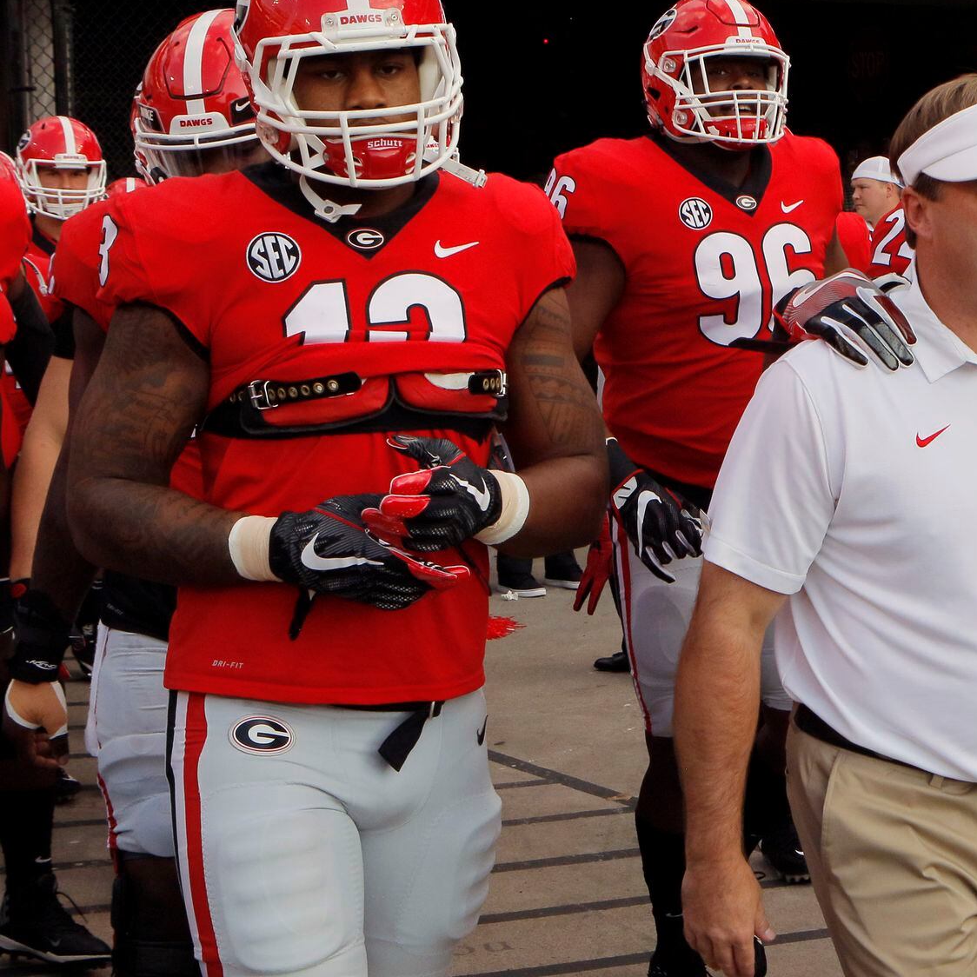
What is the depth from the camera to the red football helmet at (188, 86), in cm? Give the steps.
Opposite edges: (189, 17), (219, 172)
Physical size parallel to the image plane ≈ 32.8 cm
Apparent size = sqrt((219 - 189)^2 + (172 - 17)^2) = 158 px
Focal length ≈ 1700 px
Depth = focal length * physical size / apparent size = 1700 * 32.8 / 158 = 352.9 cm
